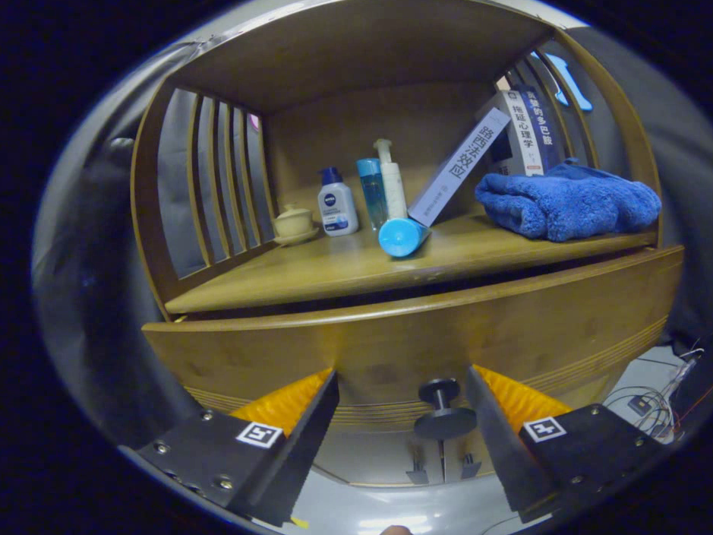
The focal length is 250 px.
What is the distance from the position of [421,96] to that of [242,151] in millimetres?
397

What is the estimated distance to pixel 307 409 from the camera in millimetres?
94

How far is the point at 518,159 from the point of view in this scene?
0.937ft

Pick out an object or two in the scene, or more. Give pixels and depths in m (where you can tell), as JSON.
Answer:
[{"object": "leaning box", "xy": [459, 166], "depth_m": 0.300}, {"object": "drawer knob", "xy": [443, 409]}, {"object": "white bottle", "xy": [337, 211], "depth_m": 0.424}, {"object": "book spines", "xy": [529, 131], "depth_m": 0.254}]

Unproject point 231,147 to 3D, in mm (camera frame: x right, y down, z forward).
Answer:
(-239, -247, 360)

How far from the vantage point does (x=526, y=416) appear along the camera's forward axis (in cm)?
6.5

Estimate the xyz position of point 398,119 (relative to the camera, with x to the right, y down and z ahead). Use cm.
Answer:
(7.0, -36.4, 43.9)

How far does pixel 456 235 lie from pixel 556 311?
146 mm

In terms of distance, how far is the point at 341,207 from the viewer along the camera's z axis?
419 mm

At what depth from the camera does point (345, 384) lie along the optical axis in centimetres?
14.5

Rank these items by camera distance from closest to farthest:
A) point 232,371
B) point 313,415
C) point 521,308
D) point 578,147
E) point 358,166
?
point 313,415 < point 521,308 < point 232,371 < point 578,147 < point 358,166

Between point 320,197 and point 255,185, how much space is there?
0.526 ft

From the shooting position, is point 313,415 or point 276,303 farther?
point 276,303

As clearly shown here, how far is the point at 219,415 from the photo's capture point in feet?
0.24

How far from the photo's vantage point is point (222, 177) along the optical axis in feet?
1.21

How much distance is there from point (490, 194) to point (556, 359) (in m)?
0.22

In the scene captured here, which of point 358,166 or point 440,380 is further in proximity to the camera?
point 358,166

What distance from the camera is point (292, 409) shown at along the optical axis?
95 mm
